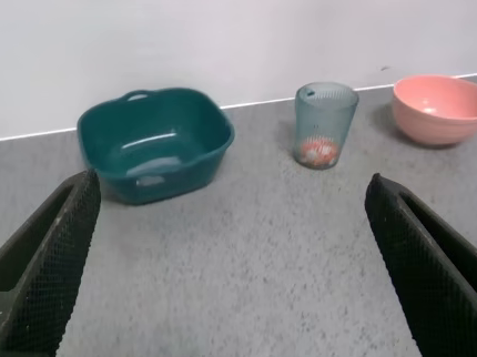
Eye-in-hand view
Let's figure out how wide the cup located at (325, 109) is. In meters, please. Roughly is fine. 0.07
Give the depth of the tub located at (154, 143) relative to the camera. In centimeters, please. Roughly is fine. 61
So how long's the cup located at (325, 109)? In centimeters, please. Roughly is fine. 13
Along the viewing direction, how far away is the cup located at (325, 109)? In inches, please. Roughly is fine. 19
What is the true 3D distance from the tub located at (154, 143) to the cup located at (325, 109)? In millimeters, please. 282
